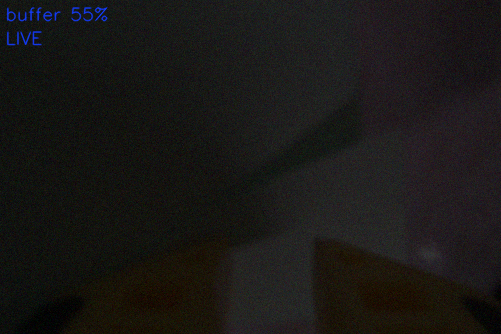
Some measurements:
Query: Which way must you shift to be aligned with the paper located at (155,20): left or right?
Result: Left.
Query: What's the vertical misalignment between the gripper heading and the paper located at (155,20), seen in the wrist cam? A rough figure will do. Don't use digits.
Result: Six centimetres up.
